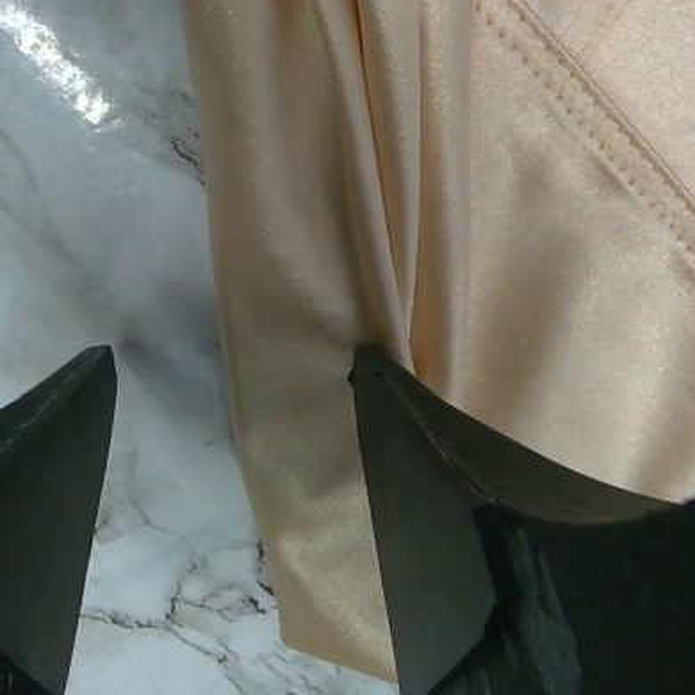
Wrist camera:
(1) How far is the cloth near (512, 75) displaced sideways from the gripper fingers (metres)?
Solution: Right 0.053m.
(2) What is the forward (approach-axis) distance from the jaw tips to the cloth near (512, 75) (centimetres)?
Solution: 3.1cm.
